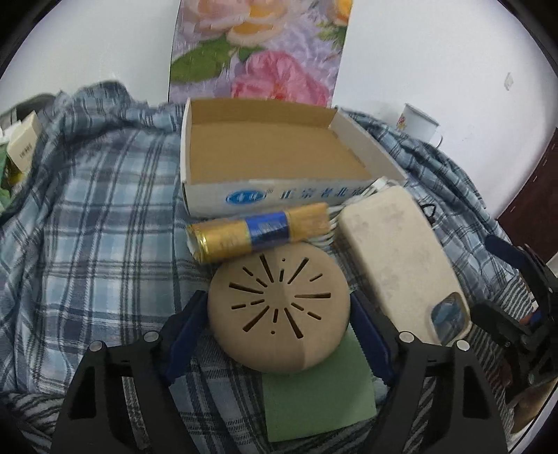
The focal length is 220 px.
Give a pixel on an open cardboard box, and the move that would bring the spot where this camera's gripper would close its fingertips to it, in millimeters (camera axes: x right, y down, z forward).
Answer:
(279,154), offset (1, -131, 113)

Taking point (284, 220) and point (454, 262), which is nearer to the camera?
point (284, 220)

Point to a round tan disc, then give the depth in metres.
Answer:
[279,311], 0.100 metres

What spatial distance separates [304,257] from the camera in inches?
4.72

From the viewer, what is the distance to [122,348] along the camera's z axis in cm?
5.9

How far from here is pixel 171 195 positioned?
0.582 ft

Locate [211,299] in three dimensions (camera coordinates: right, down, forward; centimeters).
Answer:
(-3.5, 3.4, 10.4)

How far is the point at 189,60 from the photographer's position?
9.27 inches

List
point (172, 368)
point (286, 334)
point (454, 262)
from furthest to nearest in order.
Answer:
point (454, 262) → point (286, 334) → point (172, 368)

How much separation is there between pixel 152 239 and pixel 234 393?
125mm

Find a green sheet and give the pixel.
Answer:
(314,395)

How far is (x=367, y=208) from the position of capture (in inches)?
6.05

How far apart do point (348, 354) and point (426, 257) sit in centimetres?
9.2

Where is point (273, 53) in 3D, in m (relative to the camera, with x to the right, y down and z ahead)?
(-0.008, -0.299, 0.258)

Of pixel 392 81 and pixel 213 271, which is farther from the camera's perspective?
pixel 392 81

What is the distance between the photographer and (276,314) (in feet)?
0.332

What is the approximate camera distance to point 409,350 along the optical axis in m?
0.061

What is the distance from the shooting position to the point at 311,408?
0.292 ft

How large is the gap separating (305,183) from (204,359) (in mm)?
142

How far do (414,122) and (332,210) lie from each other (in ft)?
1.332
